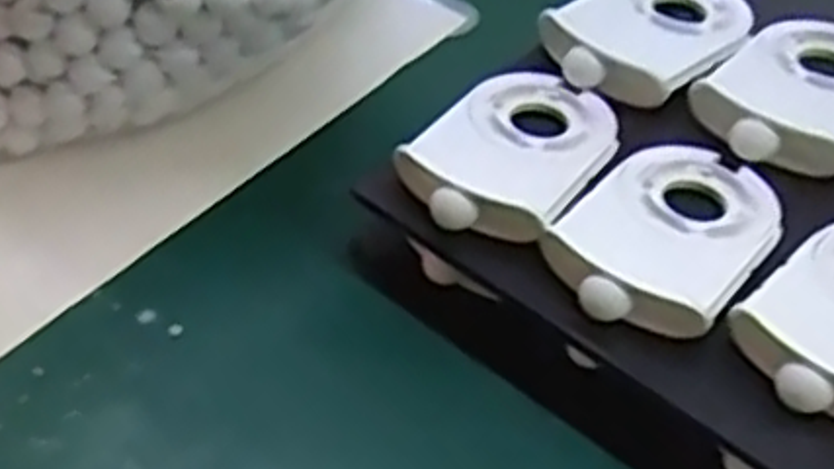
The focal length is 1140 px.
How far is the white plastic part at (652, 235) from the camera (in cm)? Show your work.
Endpoints: (589, 316), (749, 168)
Physical span ≈ 7.2 cm
Span in pixels = sqrt((749 - 589)^2 + (316 - 168)^2) = 218 px
Depth = focal length * physical span / span in pixels = 1140 * 7.2 / 218 = 37.7 cm
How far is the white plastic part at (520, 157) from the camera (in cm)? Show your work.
Endpoints: (436, 224), (595, 94)
Physical span ≈ 7.2 cm
Span in pixels = sqrt((595 - 436)^2 + (224 - 94)^2) = 205 px
Depth = focal length * physical span / span in pixels = 1140 * 7.2 / 205 = 40.0 cm
